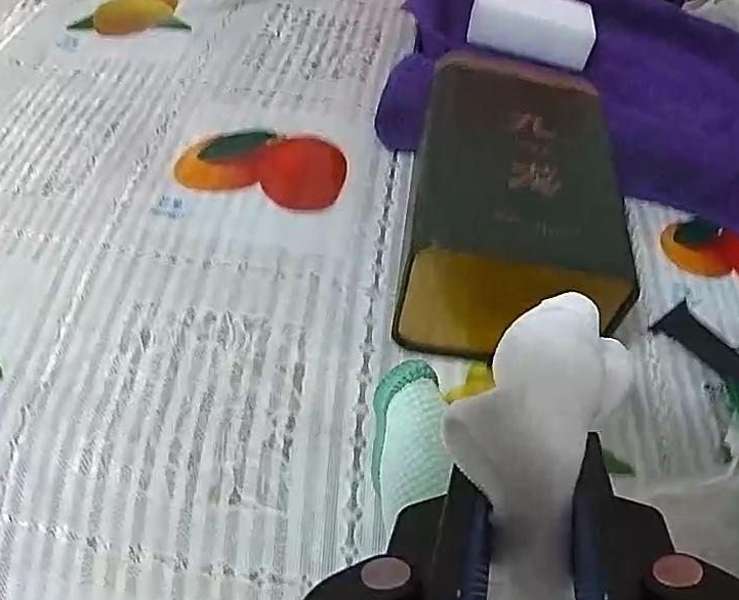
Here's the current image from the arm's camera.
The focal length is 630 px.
Query: The fruit-print tablecloth at pixel <55, 318> and point <218, 11>: which one is nearer to the camera?
Result: Closer: the fruit-print tablecloth at pixel <55, 318>
Query: Say which is nearer to the lens: point <274, 101> or point <7, 500>.
Result: Point <7, 500> is closest.
Query: How much distance separates the camera from point <471, 256> in m?
Result: About 0.198 m from the camera.
Query: Which is farther away in this picture, point <31, 518> or point <147, 61>?
Result: Probably point <147, 61>.
Query: At what distance from the camera does point <717, 137> appear in m?
Result: Somewhere near 0.359 m.
